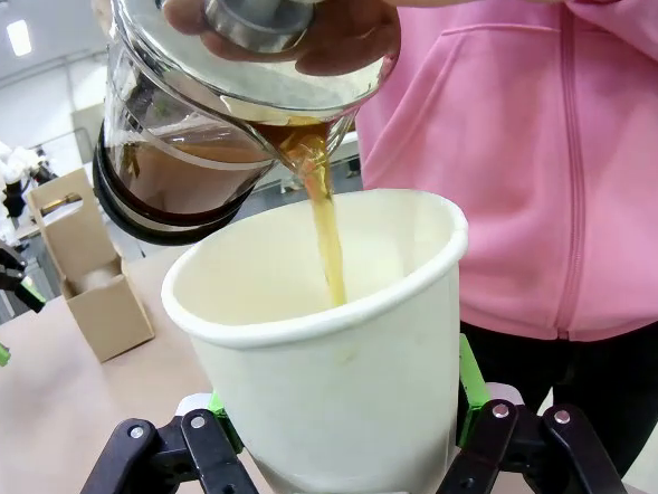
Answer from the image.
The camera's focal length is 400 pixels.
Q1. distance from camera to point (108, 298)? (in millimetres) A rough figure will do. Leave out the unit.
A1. 436

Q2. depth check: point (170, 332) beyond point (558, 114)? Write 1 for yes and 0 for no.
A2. 1

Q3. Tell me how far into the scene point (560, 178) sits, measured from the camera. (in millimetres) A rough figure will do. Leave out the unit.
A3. 230

